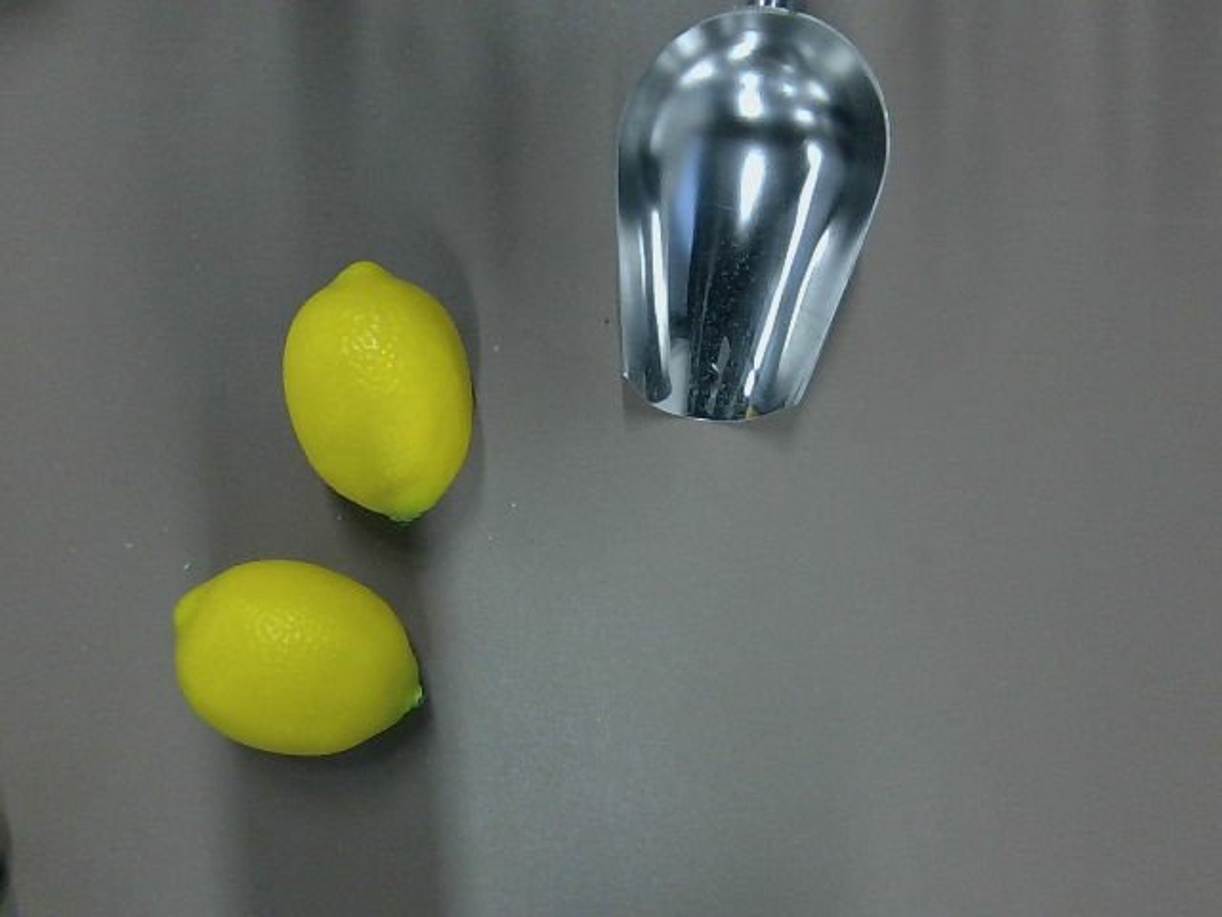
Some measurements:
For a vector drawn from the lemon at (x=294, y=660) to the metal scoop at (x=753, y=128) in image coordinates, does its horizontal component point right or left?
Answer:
right
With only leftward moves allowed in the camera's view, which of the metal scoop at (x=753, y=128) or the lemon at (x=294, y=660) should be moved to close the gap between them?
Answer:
the metal scoop
